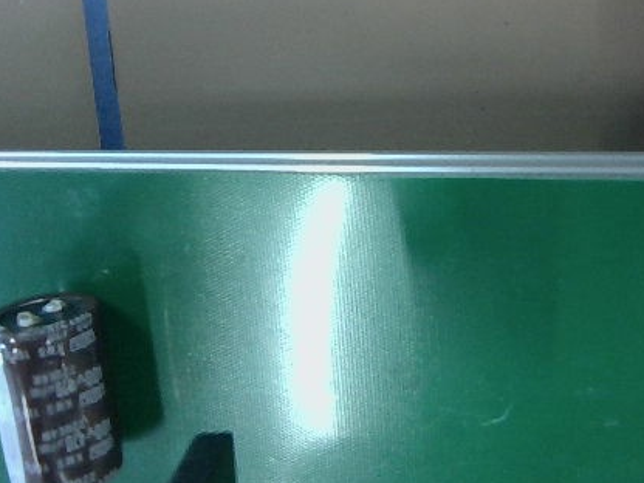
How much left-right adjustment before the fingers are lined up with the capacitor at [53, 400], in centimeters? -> 10.4 cm left
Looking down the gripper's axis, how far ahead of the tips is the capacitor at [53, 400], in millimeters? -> 33 mm
